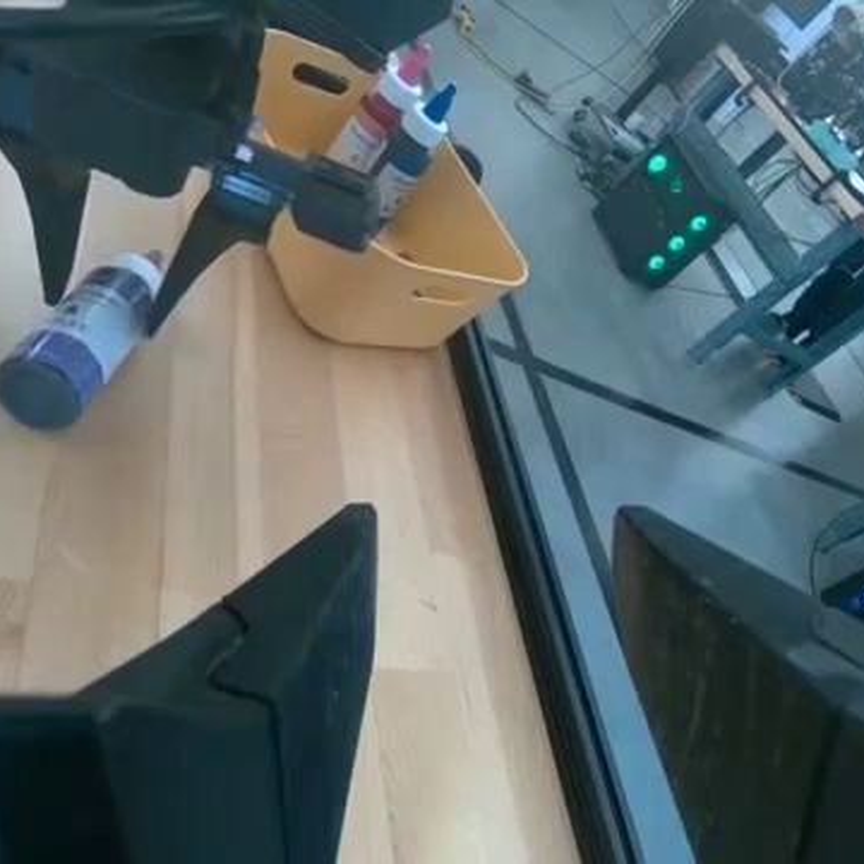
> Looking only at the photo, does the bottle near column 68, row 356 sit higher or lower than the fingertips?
Higher.
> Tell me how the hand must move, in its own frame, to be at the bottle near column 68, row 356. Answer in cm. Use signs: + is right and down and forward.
-14.0, 2.1, 18.2
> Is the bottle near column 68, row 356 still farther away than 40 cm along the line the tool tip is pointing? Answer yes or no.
No.
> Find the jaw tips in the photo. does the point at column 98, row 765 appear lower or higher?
Lower.
